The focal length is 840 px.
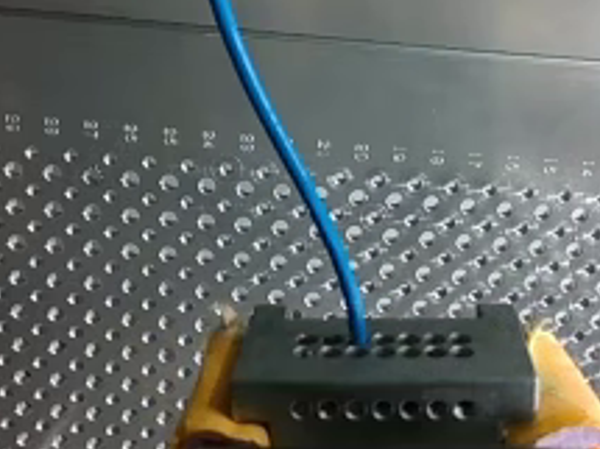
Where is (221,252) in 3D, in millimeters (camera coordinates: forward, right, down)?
(460, -42, 15)

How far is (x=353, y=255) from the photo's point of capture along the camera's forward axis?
1.493ft

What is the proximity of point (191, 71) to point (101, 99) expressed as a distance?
0.048 metres

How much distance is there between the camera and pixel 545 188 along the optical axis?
1.432 ft

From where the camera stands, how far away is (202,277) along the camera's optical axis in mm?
465

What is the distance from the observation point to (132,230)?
0.460 meters

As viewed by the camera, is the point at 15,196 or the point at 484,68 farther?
the point at 15,196

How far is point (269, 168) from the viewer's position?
17.53 inches

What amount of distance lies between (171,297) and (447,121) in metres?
0.179

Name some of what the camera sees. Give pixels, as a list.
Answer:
- cable (280, 143)
- grey connector block (383, 369)

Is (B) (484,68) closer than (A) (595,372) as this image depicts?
Yes

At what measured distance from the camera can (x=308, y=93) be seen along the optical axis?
0.431 m

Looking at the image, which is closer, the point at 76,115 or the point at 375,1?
the point at 375,1

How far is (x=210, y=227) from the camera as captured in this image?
45.6cm

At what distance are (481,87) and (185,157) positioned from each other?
0.157 meters

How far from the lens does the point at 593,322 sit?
0.457 metres

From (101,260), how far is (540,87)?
0.250 m

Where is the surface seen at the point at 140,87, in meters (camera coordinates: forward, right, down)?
(0.437, -0.080, -0.069)
